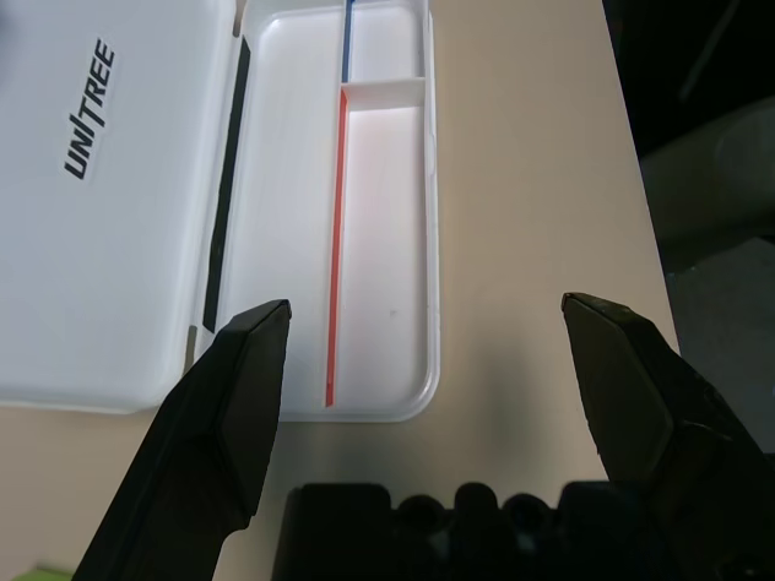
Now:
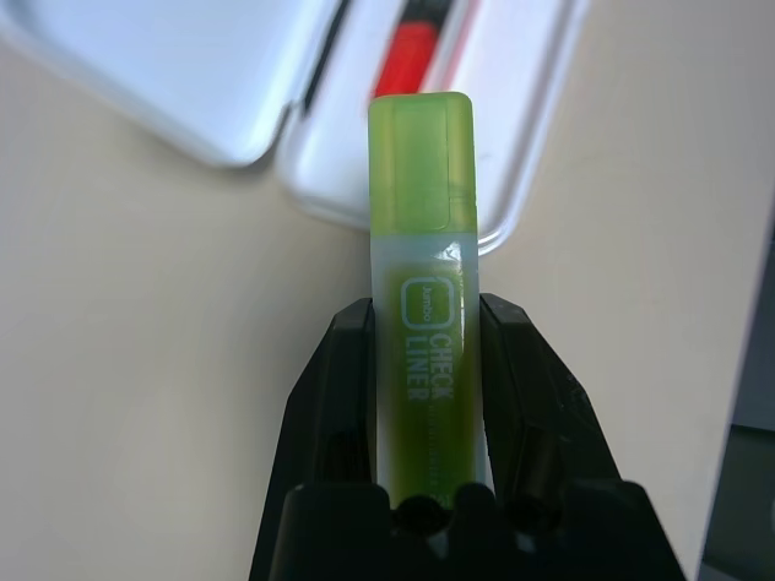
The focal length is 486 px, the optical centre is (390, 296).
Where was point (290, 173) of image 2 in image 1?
hidden
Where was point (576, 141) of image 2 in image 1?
[471, 271]
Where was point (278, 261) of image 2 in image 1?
hidden
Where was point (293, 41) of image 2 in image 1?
[179, 266]
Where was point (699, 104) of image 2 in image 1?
[565, 206]
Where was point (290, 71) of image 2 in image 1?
[183, 295]
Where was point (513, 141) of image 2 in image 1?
[413, 291]
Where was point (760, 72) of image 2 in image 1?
[603, 165]
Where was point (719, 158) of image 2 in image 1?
[600, 248]
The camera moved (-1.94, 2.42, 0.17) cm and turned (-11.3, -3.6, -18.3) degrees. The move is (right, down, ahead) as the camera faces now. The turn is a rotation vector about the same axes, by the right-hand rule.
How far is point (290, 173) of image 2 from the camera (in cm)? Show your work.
Same point in image 1: hidden, so can't triangulate
Depth by eye ≈ 17.9 cm
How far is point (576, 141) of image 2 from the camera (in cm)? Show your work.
Same point in image 1: (471, 271)
Lens distortion: small
Without the rotation = (471, 271) rotated by (11.3, 3.6, 18.3) degrees = (524, 206)
Parallax in y = 206 − 141 = 65 px
Pixels from centre = 206 − 296 = -90 px
Depth = (focal length × move down − pixels from centre × move ahead) / parallax = (486 × 2.42 − (-90) × 0.17) / 65 = (1176.12 − (-15.3)) / 65 = 1191.42 / 65 = 18.3 cm
